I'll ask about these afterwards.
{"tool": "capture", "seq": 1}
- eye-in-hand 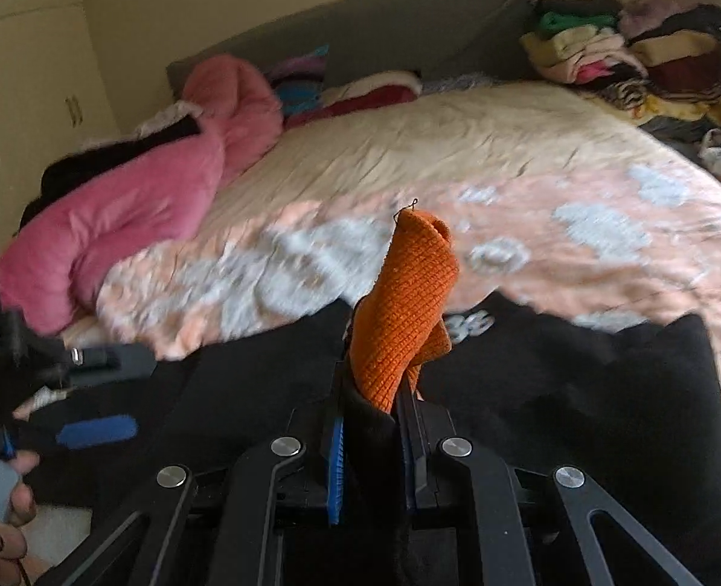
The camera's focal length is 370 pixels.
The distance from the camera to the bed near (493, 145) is 67.1 cm.
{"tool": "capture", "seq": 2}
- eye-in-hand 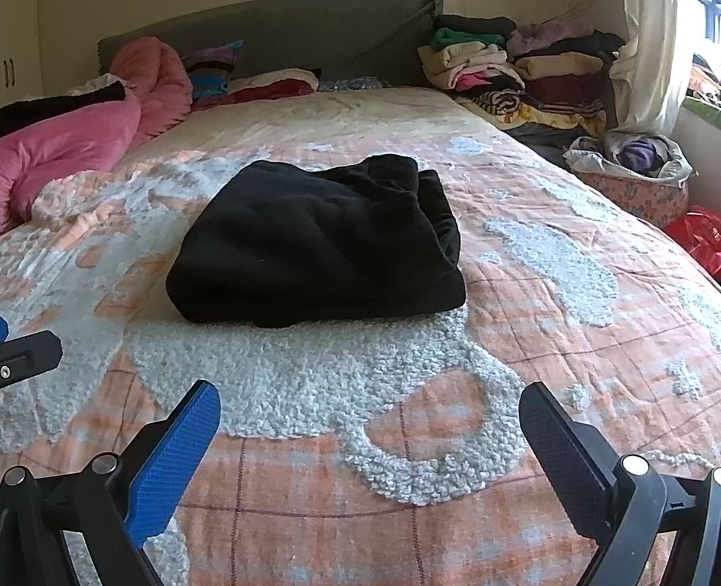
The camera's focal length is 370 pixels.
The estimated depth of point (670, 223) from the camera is 101.1 cm.
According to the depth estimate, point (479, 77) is 137.0 cm from the camera.
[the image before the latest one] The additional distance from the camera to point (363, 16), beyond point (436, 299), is 137.8 cm.
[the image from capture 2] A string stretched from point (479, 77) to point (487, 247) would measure 145.3 cm.
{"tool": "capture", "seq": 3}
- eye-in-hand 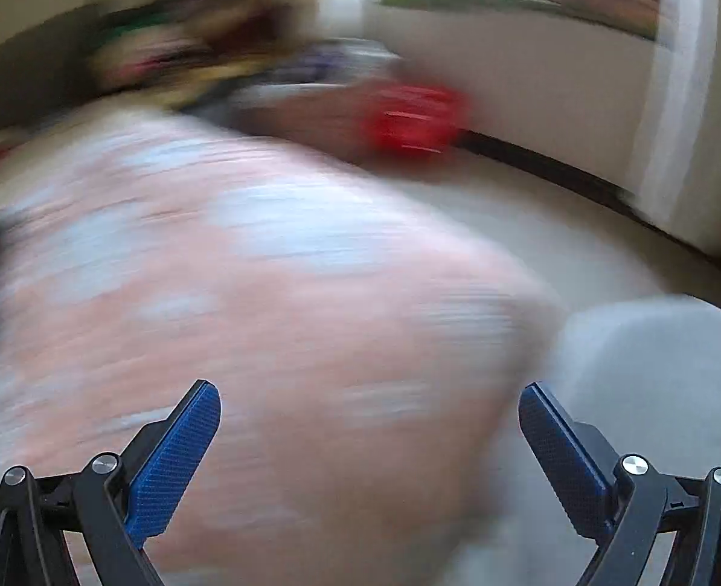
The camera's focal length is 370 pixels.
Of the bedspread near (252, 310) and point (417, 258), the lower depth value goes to the bedspread near (252, 310).
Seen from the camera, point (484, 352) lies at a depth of 19.3 cm.
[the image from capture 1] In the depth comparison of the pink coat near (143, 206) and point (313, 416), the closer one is point (313, 416).
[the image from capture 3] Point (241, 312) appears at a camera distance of 19.2 cm.
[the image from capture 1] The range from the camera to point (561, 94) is 100.3 cm.
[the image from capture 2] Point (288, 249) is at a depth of 22.6 cm.
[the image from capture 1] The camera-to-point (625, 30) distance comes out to 90.6 cm.
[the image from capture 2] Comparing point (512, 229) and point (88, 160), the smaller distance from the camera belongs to point (512, 229).
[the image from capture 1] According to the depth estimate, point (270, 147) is 118.9 cm from the camera.
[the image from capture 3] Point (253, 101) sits 126.3 cm from the camera.
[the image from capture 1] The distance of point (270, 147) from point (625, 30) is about 149.9 cm.
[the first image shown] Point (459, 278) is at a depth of 33.0 cm.
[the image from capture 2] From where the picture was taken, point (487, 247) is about 31.1 cm away.
